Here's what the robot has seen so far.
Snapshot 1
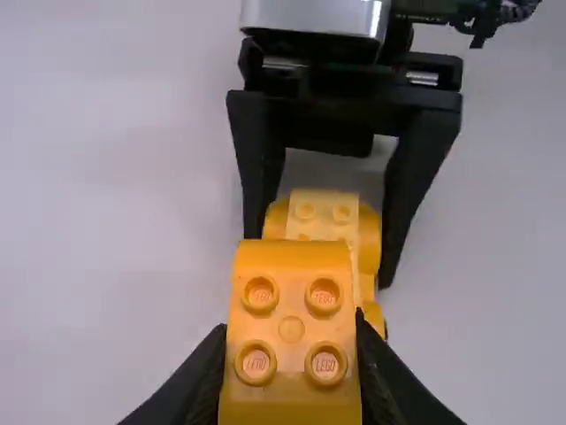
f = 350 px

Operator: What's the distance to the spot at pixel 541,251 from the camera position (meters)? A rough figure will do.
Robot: 0.19 m
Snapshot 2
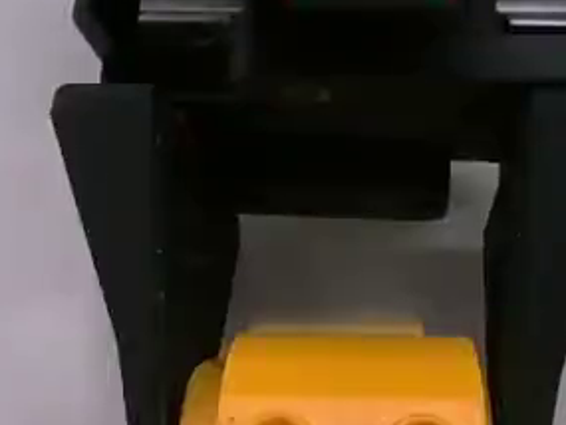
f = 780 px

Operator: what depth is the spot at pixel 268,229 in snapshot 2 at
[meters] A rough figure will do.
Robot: 0.21 m
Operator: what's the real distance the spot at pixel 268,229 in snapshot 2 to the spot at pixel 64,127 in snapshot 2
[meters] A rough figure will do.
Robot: 0.08 m
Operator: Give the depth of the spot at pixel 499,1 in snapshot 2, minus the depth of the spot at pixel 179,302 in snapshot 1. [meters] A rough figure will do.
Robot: -0.04 m
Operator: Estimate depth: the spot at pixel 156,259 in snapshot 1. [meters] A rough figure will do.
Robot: 0.19 m
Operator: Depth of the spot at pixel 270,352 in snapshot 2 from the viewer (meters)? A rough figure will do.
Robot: 0.10 m
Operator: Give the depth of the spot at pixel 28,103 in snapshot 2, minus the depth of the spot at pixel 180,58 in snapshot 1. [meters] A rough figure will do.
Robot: -0.04 m
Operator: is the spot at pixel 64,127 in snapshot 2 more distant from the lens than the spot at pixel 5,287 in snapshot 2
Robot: No
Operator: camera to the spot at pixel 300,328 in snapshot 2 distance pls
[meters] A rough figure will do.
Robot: 0.19 m
